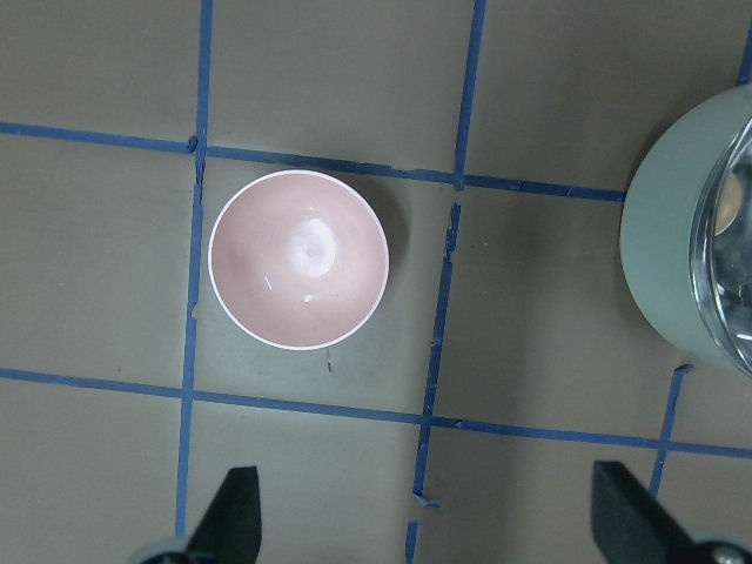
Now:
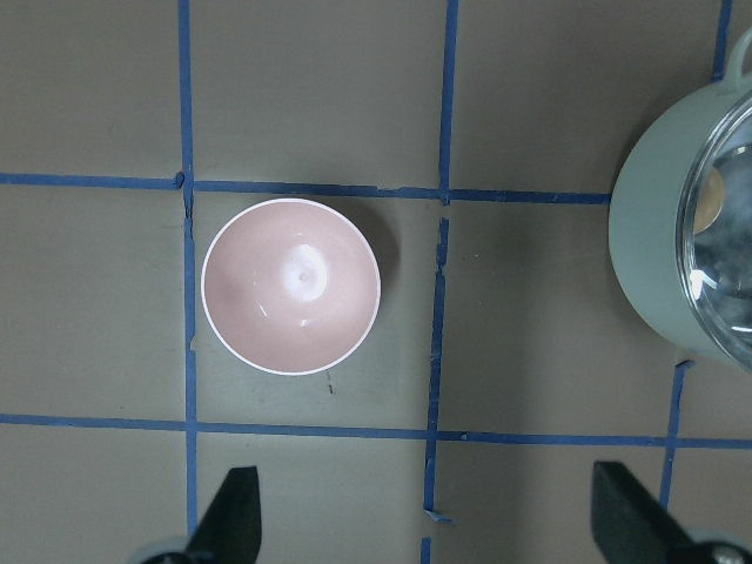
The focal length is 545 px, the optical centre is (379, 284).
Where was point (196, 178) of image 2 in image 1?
[210, 143]
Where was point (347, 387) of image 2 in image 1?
[345, 366]
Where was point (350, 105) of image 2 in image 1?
[371, 81]
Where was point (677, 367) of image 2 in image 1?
[676, 371]
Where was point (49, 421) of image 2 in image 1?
[44, 378]
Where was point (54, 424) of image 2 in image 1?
[49, 382]
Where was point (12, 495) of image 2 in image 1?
[2, 449]
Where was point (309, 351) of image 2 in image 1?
[311, 327]
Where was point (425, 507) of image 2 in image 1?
[415, 491]
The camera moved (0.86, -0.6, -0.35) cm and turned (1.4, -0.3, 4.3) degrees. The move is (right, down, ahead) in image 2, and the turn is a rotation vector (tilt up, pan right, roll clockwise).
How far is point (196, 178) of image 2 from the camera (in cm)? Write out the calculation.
Match in image 1: (210, 143)
Lens distortion: small
Corrected for the turn = (210, 143) rotated by (-1.4, 0.3, -4.3) degrees = (205, 170)
Parallax in x = 205 - 196 = 9 px, too small to triangulate
Depth by eye ≈ 50.1 cm
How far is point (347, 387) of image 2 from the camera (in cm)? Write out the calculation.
Match in image 1: (345, 366)
Lens distortion: small
Corrected for the turn = (345, 366) rotated by (-1.4, 0.3, -4.3) degrees = (354, 382)
Parallax in x = 354 - 347 = 7 px, too small to triangulate
Depth by eye ≈ 53.1 cm
